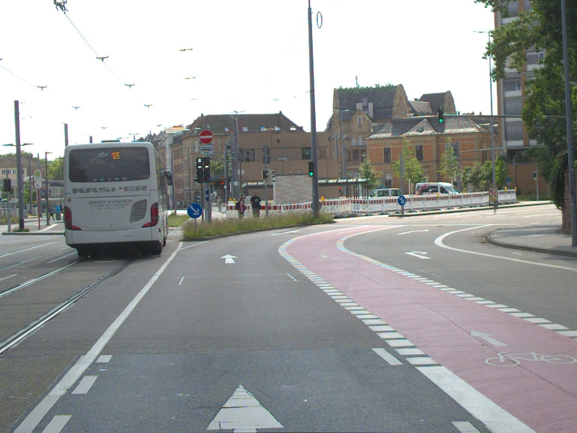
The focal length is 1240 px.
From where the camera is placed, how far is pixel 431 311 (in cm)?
1589

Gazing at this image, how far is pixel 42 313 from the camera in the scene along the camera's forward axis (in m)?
17.2

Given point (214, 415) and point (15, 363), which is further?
point (15, 363)

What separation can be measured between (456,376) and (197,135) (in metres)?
41.7

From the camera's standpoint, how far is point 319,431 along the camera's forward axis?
26.0 feet

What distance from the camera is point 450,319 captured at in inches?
580

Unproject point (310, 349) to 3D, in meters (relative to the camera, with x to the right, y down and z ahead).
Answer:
(0.22, 1.32, 12.42)

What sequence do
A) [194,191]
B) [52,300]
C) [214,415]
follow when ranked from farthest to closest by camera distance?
[194,191] > [52,300] > [214,415]

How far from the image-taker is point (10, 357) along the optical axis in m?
12.3

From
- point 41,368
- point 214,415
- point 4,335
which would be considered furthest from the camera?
point 4,335

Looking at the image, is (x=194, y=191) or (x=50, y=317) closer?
(x=50, y=317)

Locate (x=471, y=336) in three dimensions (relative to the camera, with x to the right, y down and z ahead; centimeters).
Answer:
(193, 126, 1300)

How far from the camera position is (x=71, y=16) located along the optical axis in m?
23.7

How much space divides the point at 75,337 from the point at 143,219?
63.6 feet

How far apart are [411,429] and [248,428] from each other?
1067mm

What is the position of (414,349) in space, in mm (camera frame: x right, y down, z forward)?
(1238, 1297, 12124)

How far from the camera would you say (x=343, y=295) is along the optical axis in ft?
63.3

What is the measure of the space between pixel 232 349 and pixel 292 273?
1287 centimetres

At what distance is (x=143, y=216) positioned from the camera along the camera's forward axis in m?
33.4

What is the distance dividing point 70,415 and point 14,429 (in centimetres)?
70

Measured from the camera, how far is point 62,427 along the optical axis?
828 cm

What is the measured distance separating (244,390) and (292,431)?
1.75 m

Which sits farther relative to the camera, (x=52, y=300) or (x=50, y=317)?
(x=52, y=300)
